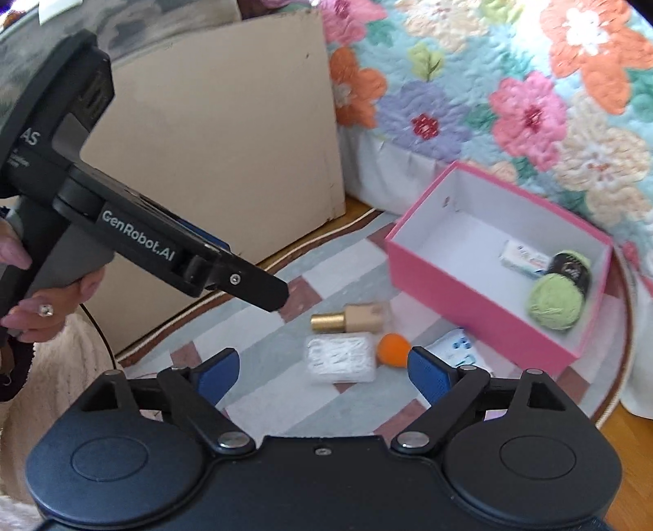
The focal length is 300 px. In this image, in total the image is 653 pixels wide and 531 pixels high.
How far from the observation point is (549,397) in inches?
2.64

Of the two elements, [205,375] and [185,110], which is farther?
[185,110]

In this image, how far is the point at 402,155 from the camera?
0.48m

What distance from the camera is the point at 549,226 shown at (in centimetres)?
35.9

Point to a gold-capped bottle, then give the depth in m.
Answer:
(347, 319), 0.394 m

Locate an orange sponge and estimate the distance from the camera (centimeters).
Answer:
(393,348), 35.5 centimeters

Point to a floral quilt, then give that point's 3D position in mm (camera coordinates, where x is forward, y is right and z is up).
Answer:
(510,82), at (315, 274, 296)

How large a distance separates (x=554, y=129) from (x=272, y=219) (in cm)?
44.5

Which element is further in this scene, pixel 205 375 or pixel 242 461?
pixel 205 375

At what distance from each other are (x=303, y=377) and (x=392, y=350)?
0.386 feet

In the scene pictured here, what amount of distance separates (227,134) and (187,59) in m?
0.12

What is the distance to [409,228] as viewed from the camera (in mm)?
409

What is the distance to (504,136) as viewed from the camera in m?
0.37

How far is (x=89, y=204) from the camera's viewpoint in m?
0.10

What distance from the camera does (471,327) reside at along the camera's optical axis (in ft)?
1.20

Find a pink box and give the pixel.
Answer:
(469, 286)

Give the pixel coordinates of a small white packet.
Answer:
[525, 257]

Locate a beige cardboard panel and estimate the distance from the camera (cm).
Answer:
(229, 163), 37.5 cm

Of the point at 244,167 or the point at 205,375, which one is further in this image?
the point at 244,167

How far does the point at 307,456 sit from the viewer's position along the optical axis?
53 mm

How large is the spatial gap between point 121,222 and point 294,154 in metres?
0.37

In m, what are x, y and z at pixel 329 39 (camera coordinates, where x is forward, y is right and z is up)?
(0.396, 0.005, 0.412)

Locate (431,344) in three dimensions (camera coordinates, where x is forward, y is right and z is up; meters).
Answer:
(0.375, 0.138, -0.082)
